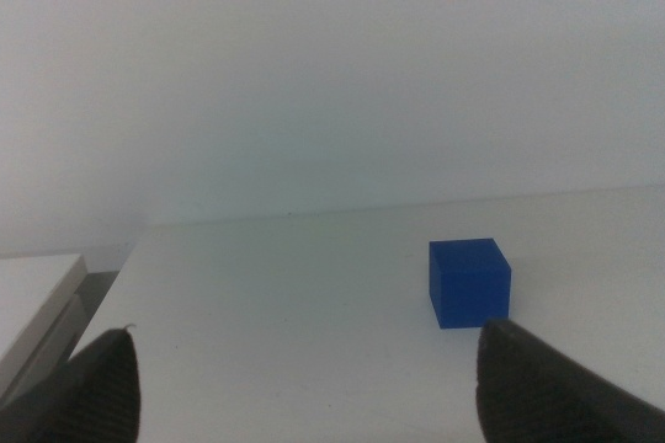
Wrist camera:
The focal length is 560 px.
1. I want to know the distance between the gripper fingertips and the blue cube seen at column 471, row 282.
About 306 mm
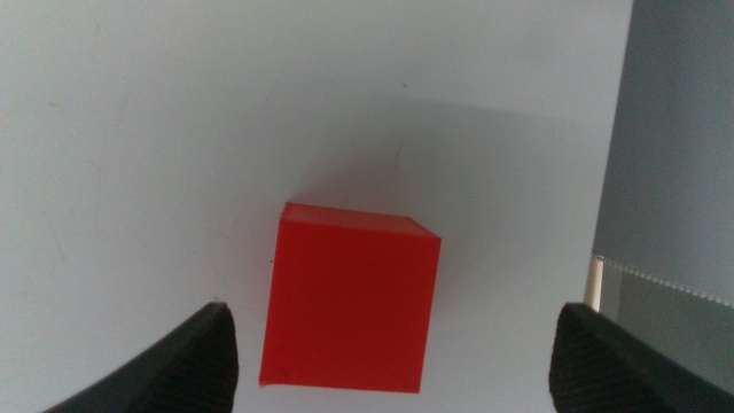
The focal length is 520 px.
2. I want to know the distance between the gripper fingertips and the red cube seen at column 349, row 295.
About 33 mm
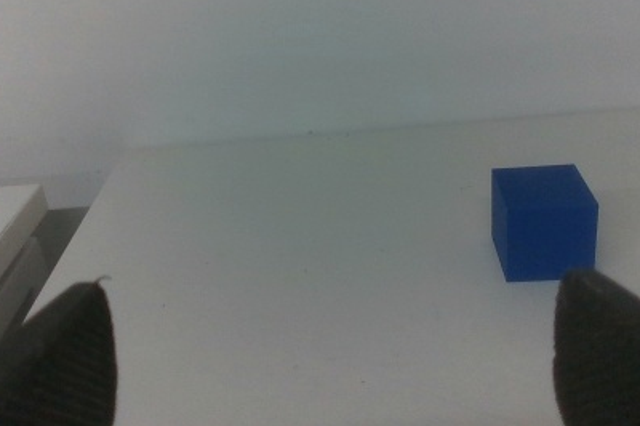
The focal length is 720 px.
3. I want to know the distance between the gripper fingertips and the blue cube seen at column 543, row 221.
About 307 mm
